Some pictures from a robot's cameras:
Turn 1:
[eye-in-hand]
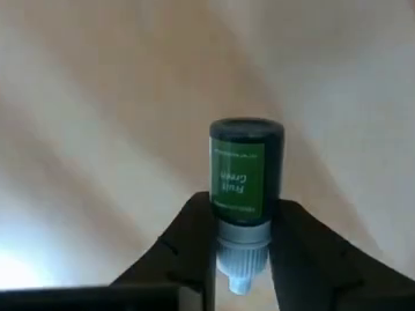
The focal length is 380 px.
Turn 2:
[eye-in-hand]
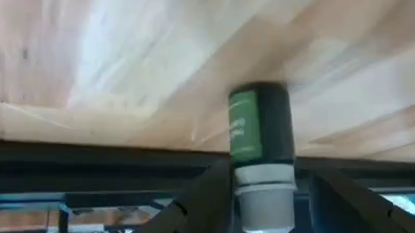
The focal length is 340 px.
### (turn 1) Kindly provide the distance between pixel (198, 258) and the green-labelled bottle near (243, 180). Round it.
1in

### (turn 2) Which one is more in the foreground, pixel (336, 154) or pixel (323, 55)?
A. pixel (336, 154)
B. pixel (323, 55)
B. pixel (323, 55)

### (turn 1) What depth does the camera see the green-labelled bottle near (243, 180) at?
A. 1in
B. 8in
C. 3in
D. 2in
C. 3in

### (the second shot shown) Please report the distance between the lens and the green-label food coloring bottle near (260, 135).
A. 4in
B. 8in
A. 4in

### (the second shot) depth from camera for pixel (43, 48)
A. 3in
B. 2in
A. 3in

